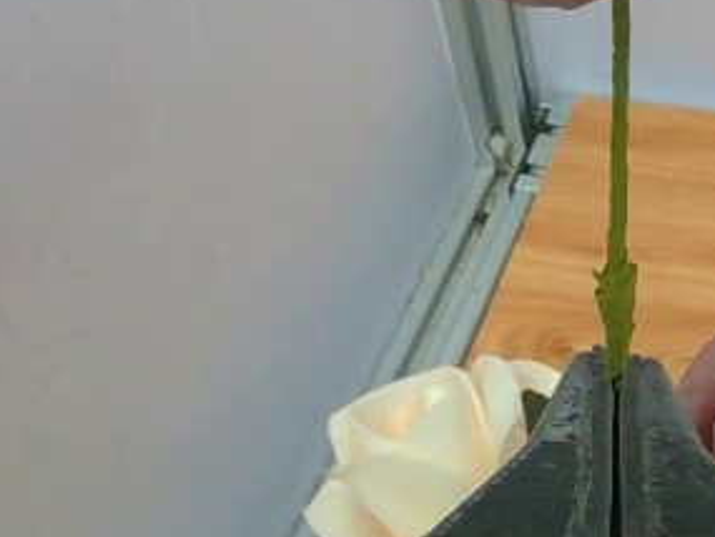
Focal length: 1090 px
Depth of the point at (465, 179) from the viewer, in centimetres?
About 54.8 cm.
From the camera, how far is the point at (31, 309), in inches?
The depth is 12.7 in.
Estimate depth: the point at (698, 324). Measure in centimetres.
It's roughly 42.6 cm from the lens.
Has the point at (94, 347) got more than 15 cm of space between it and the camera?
Yes.
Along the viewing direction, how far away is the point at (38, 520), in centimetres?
33.7 cm.
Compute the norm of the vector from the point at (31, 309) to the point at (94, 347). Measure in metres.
The distance is about 0.028 m.
